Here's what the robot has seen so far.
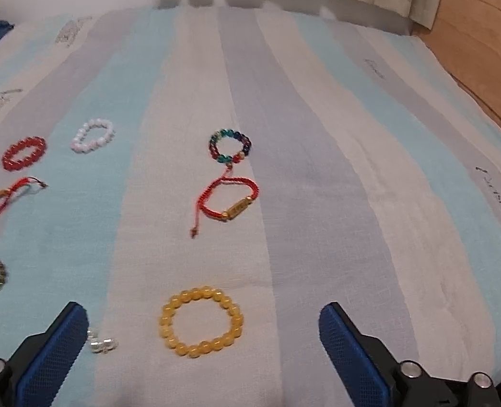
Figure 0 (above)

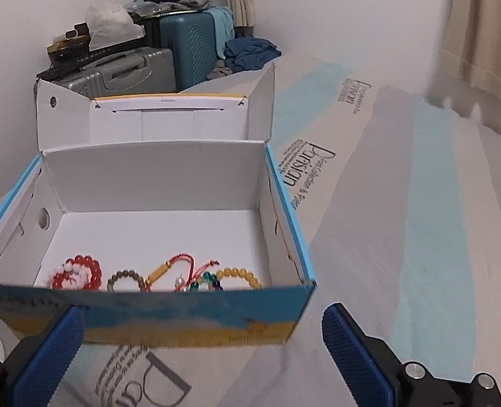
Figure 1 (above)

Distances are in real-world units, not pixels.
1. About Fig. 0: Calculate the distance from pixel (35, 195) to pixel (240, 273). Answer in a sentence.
They're about 25.9 cm apart.
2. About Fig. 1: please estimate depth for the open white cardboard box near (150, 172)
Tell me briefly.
Estimated at 40.9 cm.
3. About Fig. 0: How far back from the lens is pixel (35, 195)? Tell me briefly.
About 28.5 cm.
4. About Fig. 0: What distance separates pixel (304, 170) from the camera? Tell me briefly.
Estimated at 38.2 cm.
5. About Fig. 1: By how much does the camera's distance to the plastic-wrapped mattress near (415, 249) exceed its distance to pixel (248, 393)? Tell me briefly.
About 17.8 cm.
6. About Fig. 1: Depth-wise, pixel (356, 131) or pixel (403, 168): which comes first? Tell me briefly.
Pixel (403, 168), I think.
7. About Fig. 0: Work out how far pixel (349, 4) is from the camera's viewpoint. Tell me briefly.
Maybe 110.1 cm.
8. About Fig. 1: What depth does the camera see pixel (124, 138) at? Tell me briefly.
Roughly 58.5 cm from the viewpoint.
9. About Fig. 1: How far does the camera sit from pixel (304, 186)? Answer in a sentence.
That's 53.9 cm.
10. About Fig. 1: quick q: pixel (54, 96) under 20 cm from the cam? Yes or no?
no
